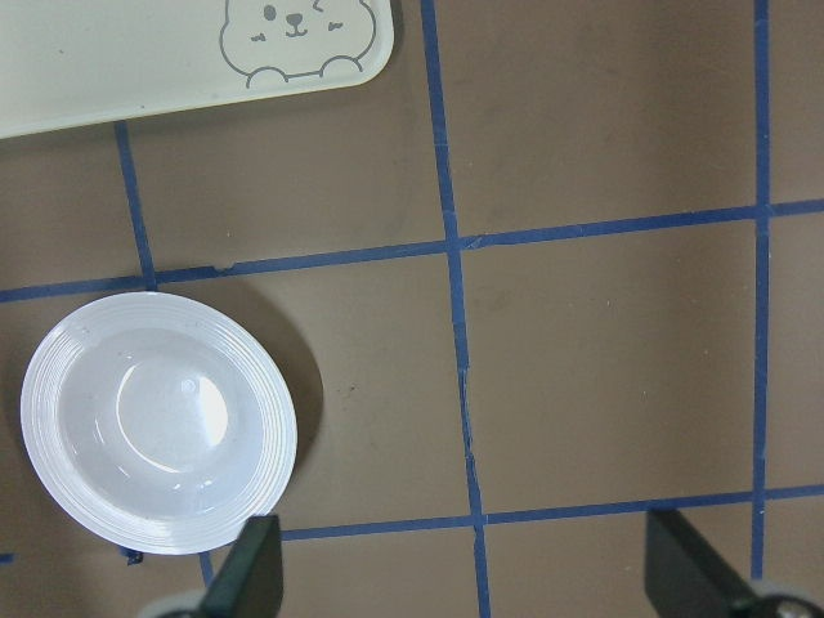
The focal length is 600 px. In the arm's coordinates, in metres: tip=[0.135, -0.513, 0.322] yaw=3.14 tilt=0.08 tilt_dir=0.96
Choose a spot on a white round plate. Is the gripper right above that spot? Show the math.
White round plate: at (159, 412)
Going straight down, the gripper lands at: (448, 318)
Gap right in the picture ≈ -0.244 m
Gap up in the picture ≈ -0.077 m
Picture right, in the arm's axes = (cos(yaw), sin(yaw)) = (cos(3.14), sin(3.14)) = (-1.000, 0.002)
Picture up, in the arm's axes = (-sin(yaw), cos(yaw)) = (-0.002, -1.000)
Move = gap right × picture right + gap up × picture up = -0.244 × (-1.000, 0.002) + (-0.077) × (-0.002, -1.000) = (0.244, 0.077) m
Target = tip + move = (0.135, -0.513) + (0.244, 0.077) = (0.379, -0.436) m
Distance to move = √(0.244² + 0.077²) = 0.256 m
Lined up (within 0.02 m)? 0.256 ≥ 0.02, so no
